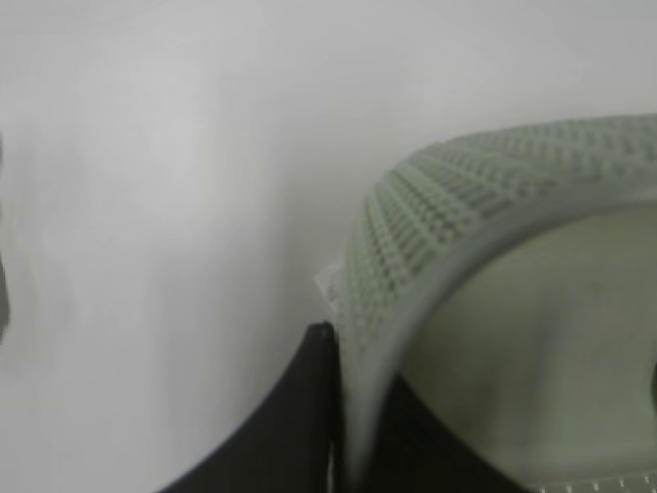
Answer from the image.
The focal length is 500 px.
farther from lens, pixel <615, 472> or pixel <204, 307>: pixel <204, 307>
pixel <101, 147> distance from viewpoint: 0.201 m
pixel <284, 106> camera range: 0.208 m
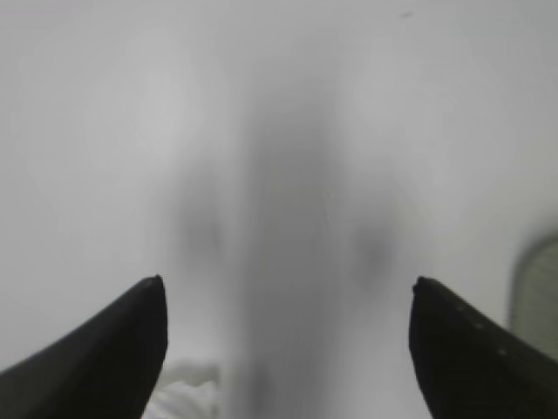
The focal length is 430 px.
farther from lens, pixel <234, 92> or the basket at <539, 292>: the basket at <539, 292>
pixel <57, 326> distance from viewpoint: 0.232 m
pixel <313, 366> camera range: 0.252 m
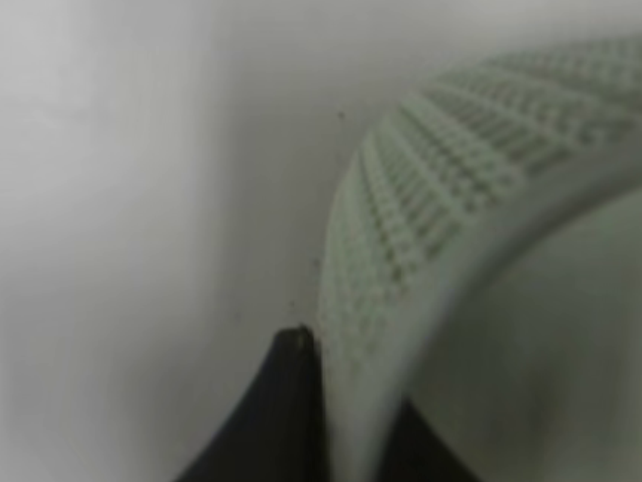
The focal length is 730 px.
pixel <269, 311> distance from viewpoint: 0.170 m
pixel <171, 277> camera range: 0.164 m
